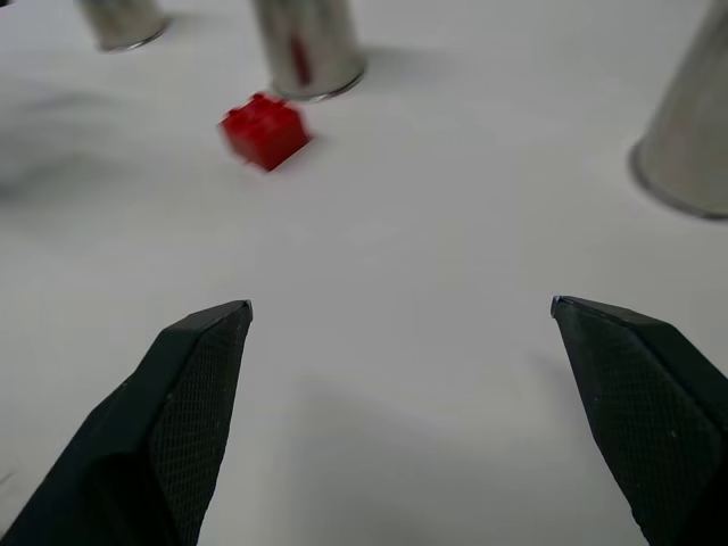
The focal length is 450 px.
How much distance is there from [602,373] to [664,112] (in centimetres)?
13.6

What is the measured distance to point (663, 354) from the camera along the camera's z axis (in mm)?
70

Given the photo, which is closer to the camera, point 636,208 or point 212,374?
point 212,374

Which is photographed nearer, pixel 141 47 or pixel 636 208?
pixel 636 208

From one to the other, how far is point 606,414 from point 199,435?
71 mm

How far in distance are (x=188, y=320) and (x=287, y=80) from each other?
0.207 metres

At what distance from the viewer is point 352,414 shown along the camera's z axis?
0.116 metres

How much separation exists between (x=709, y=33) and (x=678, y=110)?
2.5 cm

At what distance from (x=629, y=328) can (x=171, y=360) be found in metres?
0.076

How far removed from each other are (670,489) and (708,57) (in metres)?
0.148

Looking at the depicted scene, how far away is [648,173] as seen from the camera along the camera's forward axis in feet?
0.587

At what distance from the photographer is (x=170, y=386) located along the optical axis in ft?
0.211

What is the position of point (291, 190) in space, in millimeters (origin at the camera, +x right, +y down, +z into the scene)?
(-32, -39, 214)

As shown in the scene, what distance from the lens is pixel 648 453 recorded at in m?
0.069

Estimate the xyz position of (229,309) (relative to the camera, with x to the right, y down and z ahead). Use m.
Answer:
(-0.027, 0.008, 0.095)

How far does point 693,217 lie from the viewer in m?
0.171

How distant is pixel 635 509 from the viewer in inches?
2.82

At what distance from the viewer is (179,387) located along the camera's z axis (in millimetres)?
65

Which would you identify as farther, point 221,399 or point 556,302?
point 556,302

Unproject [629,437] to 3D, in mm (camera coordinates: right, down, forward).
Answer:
(45, 28, 74)

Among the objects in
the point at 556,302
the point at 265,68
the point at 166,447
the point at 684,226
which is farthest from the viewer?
the point at 265,68

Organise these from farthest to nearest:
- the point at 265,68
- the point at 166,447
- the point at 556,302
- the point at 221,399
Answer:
the point at 265,68, the point at 556,302, the point at 221,399, the point at 166,447

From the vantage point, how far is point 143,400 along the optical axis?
0.205 ft
